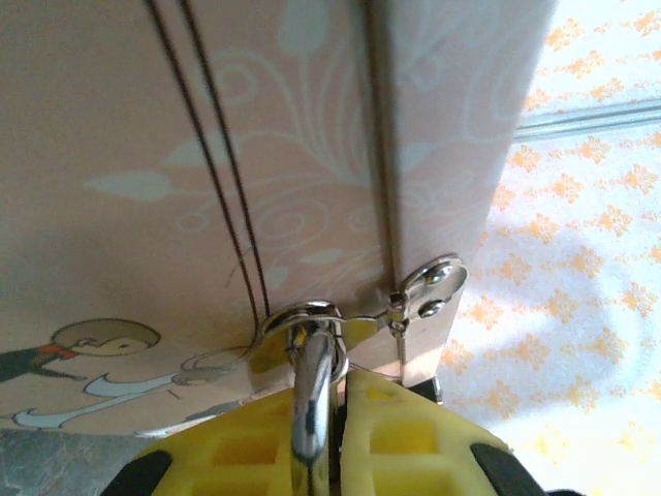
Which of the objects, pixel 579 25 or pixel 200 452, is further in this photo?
pixel 579 25

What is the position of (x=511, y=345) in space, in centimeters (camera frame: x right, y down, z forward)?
(31.3, 16.2, 67.8)

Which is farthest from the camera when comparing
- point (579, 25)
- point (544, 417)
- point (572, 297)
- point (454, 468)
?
point (572, 297)

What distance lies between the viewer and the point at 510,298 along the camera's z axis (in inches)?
27.68

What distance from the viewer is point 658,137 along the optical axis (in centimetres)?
73.9

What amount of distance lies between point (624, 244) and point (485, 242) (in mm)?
229

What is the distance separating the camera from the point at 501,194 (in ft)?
2.501

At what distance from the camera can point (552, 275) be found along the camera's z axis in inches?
27.67

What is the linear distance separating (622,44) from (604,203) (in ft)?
0.847

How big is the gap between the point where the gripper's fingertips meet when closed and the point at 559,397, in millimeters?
693

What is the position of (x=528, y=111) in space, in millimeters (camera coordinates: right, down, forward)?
(378, -257, 752)

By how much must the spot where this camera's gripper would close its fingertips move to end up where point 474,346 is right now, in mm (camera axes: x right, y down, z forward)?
(252, 131, 594)

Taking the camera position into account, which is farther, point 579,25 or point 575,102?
point 575,102

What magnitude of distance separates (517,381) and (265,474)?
706 millimetres

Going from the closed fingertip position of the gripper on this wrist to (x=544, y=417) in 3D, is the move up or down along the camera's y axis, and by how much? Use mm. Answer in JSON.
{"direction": "down", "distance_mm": 232}

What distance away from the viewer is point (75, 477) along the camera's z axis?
0.473 ft

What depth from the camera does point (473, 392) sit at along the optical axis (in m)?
0.665

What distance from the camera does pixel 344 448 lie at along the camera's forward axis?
2.43 inches

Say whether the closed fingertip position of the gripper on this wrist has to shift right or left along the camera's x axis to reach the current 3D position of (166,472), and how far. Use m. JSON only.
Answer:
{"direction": "left", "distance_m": 0.024}

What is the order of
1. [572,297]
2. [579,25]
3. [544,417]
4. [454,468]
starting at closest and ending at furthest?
[454,468], [579,25], [544,417], [572,297]

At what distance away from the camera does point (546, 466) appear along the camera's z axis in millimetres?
616

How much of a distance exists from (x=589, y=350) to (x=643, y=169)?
349mm

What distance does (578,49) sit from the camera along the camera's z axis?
2.022ft

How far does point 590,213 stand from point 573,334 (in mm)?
222

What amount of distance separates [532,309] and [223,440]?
729 millimetres

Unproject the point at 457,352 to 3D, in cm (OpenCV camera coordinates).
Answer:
(22.4, 17.7, 68.9)
